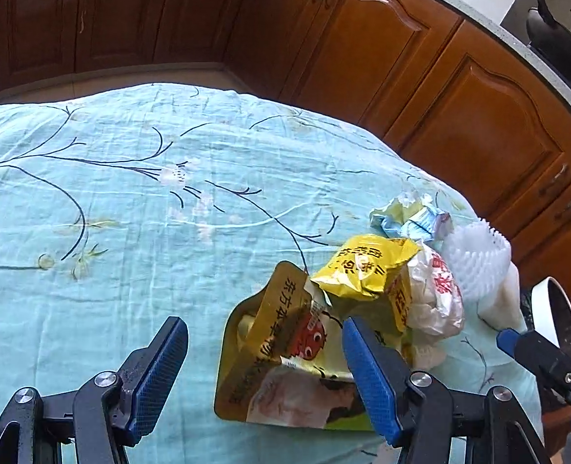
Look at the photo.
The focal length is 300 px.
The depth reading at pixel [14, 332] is 98 millimetres.
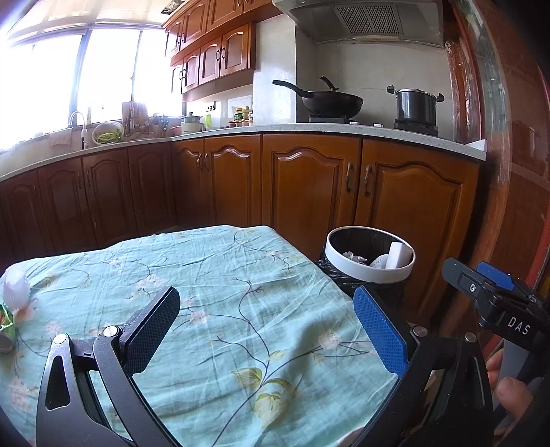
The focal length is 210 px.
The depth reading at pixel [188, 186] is 1425 millimetres.
